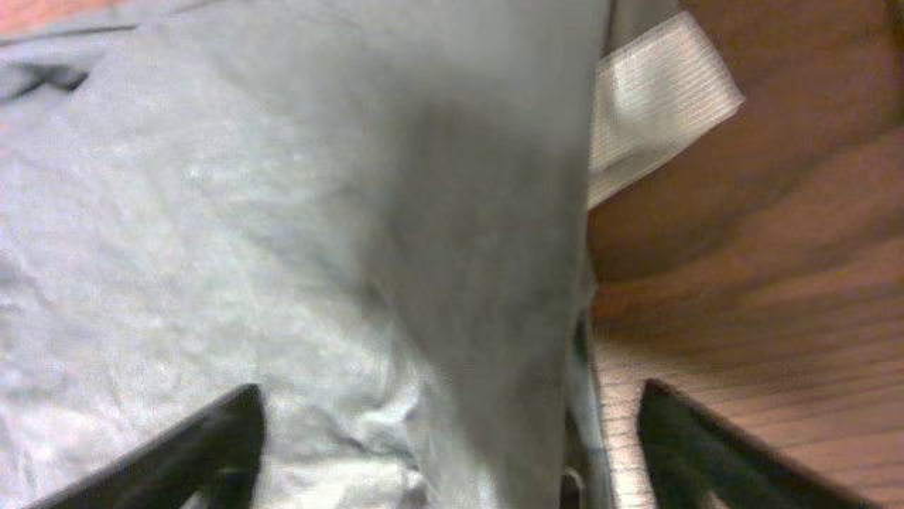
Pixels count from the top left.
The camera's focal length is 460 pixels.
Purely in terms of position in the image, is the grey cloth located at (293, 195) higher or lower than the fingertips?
Higher
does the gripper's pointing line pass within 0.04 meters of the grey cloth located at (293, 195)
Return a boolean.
False
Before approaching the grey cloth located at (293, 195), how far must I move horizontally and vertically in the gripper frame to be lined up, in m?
0.052 to the left / 0.025 up
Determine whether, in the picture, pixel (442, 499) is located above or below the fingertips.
Below
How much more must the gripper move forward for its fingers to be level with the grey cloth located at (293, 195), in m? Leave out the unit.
0.074
